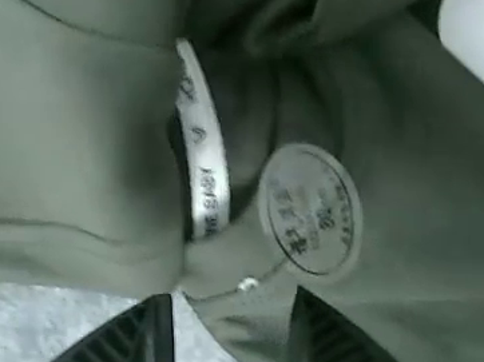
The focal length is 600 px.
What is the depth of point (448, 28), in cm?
15.5
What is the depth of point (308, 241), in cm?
17.1
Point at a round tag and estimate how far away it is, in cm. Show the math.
Location: (308, 213)
Endpoints: (271, 160), (349, 254)
Size in the image = √((349 - 271)² + (254 - 160)²) = 122 px
Physical size ≈ 3.4 cm
Depth = focal length · physical size / size in the image = 600 · 3.4 / 122 = 16.7 cm
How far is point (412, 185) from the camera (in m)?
0.164
